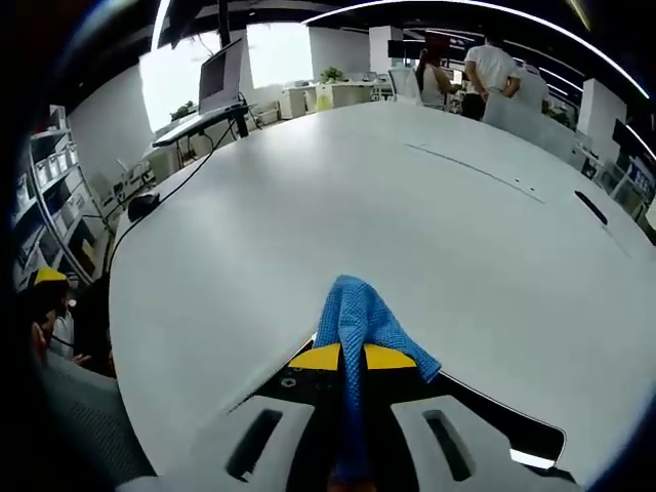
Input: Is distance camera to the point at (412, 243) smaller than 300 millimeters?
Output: yes
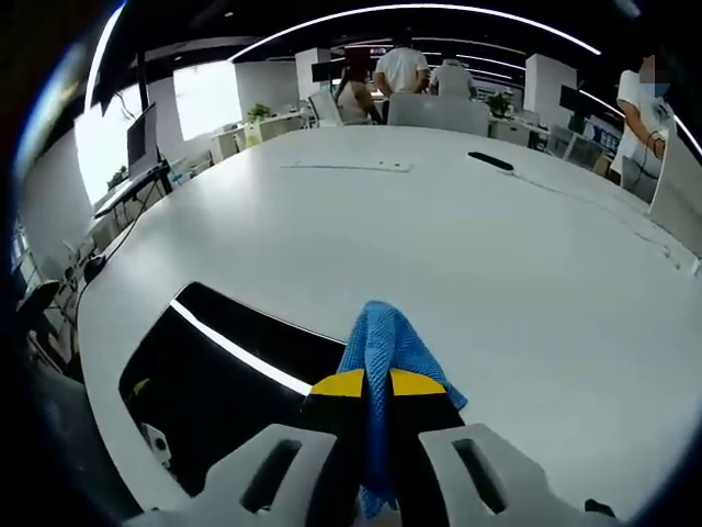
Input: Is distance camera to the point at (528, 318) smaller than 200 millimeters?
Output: yes
